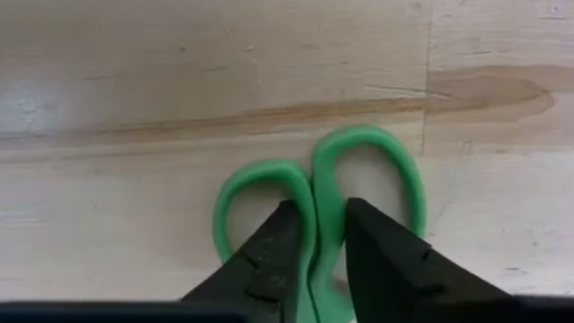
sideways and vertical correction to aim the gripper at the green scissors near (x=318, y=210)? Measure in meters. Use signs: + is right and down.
0.000, -0.003
